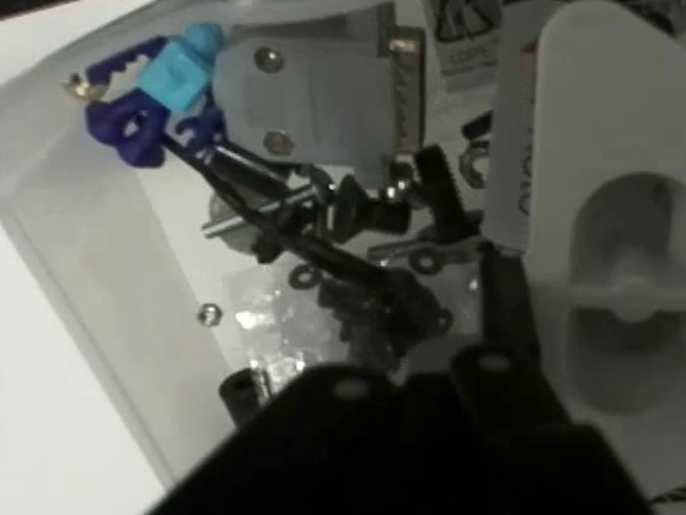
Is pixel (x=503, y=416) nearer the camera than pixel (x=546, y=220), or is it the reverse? pixel (x=503, y=416)
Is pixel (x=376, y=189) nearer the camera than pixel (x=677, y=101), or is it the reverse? pixel (x=677, y=101)
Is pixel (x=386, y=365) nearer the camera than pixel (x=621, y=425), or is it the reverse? pixel (x=621, y=425)
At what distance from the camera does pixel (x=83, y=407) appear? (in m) 0.412 m
